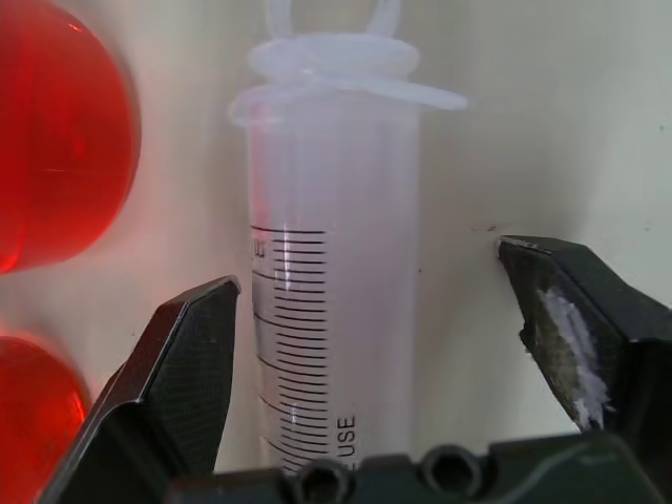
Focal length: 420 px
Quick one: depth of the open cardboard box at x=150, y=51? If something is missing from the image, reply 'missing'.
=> missing
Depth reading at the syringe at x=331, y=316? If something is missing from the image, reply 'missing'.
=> approx. 3.4 in
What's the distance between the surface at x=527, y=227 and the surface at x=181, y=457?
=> approx. 3.4 in
